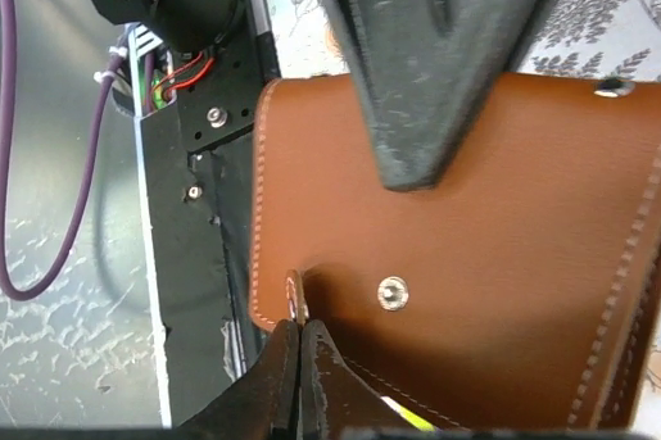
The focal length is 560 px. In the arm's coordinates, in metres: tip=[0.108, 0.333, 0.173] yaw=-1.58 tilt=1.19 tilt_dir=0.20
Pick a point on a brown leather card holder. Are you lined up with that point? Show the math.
Brown leather card holder: pixel (484, 279)
Where the gripper would land if lowered vertically: (451, 369)
Gap right in the image ≈ 0.049 m
Gap up in the image ≈ 0.007 m
Image right, in the arm's axes = (cos(yaw), sin(yaw)) = (cos(-1.58), sin(-1.58)) = (-0.009, -1.000)
Image up, in the arm's axes = (-sin(yaw), cos(yaw)) = (1.000, -0.009)
Move = gap right × image right + gap up × image up = 0.049 × (-0.009, -1.000) + 0.007 × (1.000, -0.009) = (0.007, -0.049) m
New position = tip + move = (0.108, 0.333) + (0.007, -0.049) = (0.115, 0.284) m
Length of the move = √(0.007² + (-0.049)²) = 0.049 m
Lined up (within 0.02 m)? 0.049 ≥ 0.02, so no
